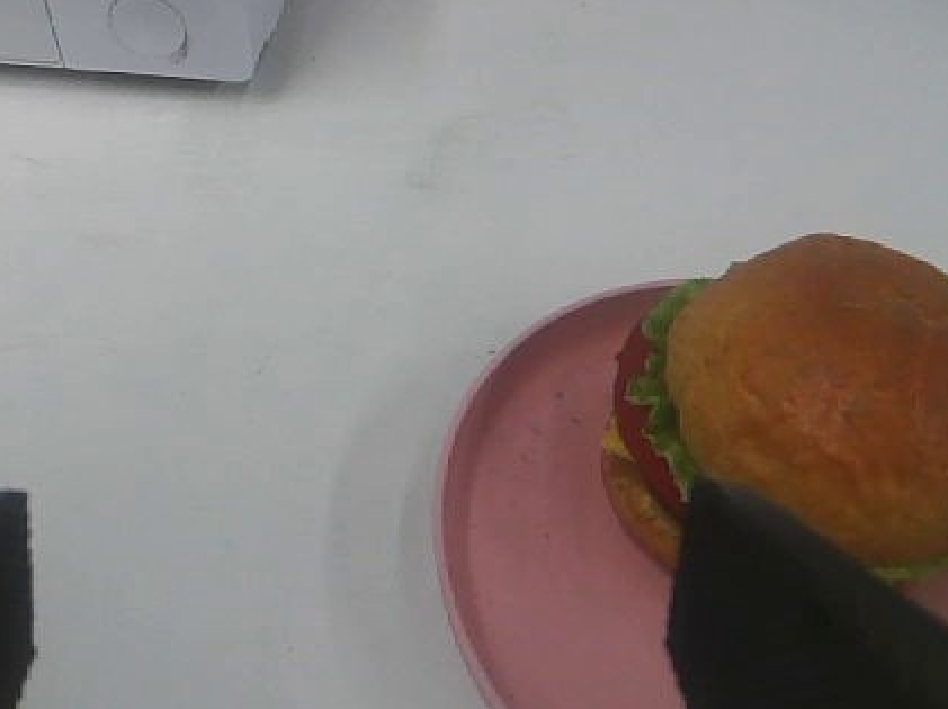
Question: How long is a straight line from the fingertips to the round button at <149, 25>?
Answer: The round button at <149, 25> is 426mm away.

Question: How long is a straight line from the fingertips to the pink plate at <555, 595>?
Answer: The pink plate at <555, 595> is 274mm away.

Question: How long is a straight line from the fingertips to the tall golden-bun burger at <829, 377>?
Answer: The tall golden-bun burger at <829, 377> is 216mm away.

